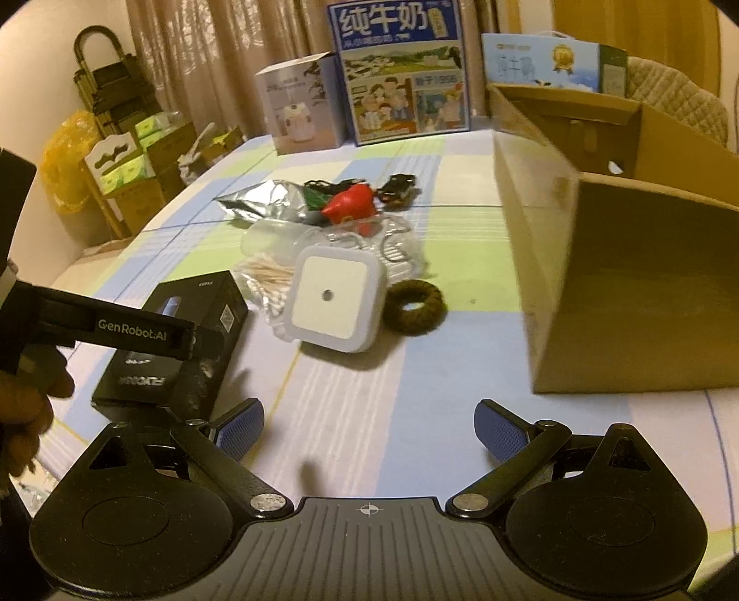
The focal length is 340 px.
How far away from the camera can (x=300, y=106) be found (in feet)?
1.737

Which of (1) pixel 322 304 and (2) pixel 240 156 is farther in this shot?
(2) pixel 240 156

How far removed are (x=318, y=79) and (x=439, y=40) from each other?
0.724 ft

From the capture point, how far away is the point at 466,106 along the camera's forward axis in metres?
0.528

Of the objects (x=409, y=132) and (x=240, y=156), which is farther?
(x=240, y=156)

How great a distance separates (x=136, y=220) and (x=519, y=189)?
1420mm

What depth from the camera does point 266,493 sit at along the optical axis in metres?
0.061

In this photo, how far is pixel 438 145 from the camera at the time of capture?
52.3cm

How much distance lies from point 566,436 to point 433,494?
9.7 centimetres

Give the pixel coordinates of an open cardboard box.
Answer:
[647, 287]

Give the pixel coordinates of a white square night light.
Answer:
[335, 296]

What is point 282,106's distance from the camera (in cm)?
53.6

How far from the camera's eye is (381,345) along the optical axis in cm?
23.3

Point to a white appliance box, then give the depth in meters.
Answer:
[300, 111], 0.538 meters

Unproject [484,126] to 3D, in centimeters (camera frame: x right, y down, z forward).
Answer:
(23.0, -38.4, 58.3)

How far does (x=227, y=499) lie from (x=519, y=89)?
0.449m

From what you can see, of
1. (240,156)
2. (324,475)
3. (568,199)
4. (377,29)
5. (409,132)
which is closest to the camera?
(568,199)

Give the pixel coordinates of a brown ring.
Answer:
(414, 308)

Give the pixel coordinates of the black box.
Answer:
[209, 299]

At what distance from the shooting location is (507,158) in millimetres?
259

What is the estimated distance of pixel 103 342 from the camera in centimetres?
11.7

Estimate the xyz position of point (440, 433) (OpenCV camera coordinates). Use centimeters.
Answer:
(3.9, 6.1, 17.9)
